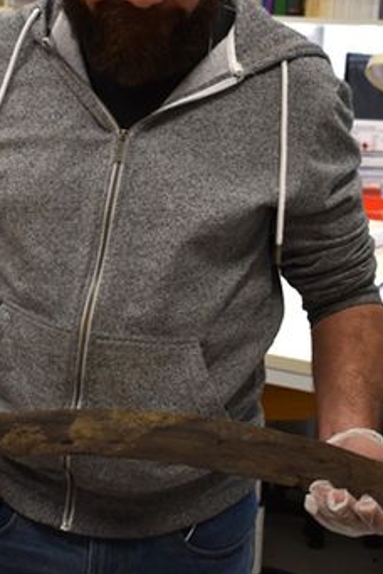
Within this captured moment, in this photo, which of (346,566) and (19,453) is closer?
(19,453)

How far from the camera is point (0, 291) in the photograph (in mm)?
1198

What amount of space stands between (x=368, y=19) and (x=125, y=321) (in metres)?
3.34

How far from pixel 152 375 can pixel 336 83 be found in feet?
1.22

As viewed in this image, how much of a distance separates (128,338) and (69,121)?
24 centimetres

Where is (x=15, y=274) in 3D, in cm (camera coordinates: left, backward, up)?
(19, -117, 1)

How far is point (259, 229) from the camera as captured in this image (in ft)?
3.75

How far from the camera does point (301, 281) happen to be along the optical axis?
1227 mm

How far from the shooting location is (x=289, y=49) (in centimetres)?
116

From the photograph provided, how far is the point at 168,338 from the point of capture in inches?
44.2

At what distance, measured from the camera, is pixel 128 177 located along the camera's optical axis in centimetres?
112

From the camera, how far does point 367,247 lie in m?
1.23

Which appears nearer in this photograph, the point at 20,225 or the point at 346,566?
the point at 20,225

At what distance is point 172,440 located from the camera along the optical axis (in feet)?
3.41

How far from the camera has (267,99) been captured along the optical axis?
3.73ft

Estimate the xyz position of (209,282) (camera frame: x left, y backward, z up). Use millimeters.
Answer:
(-18, -1127, 5)

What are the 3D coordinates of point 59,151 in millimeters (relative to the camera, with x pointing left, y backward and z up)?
(138, -1139, 141)

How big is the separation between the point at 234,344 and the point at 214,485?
6.4 inches

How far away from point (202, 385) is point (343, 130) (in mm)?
310

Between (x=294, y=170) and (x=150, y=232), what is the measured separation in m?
0.16
